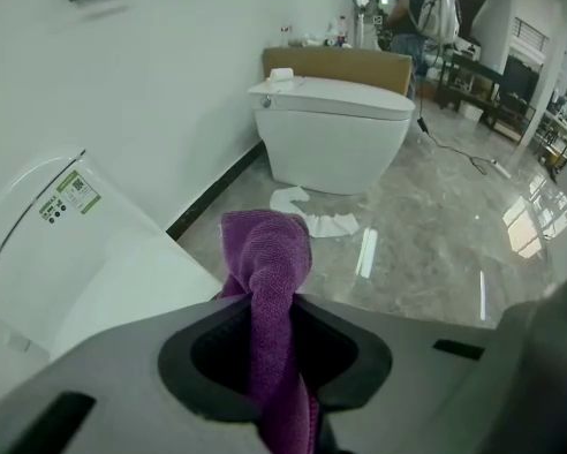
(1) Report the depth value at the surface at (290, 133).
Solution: 0.69 metres
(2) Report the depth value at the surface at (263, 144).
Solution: 1.11 metres
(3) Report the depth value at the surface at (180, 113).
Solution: 0.54 metres
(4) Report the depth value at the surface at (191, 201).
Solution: 0.79 metres
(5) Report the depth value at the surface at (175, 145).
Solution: 0.60 metres
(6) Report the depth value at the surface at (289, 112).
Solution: 0.60 metres
